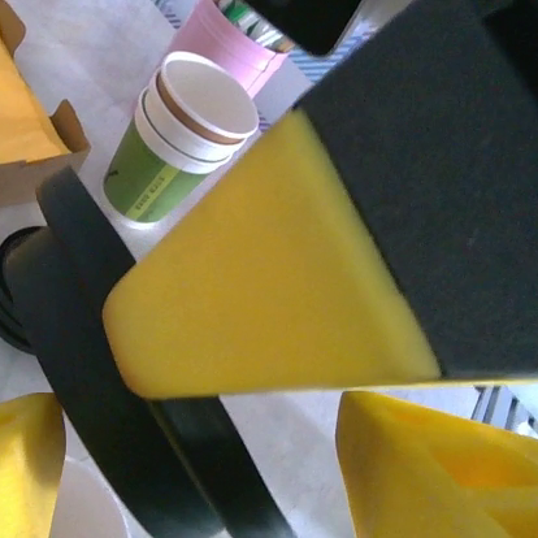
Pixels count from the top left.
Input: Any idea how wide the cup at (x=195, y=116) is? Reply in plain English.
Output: For the cup at (x=195, y=116), the width is 76 mm.
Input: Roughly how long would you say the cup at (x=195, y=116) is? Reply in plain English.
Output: The actual length of the cup at (x=195, y=116) is close to 148 mm.
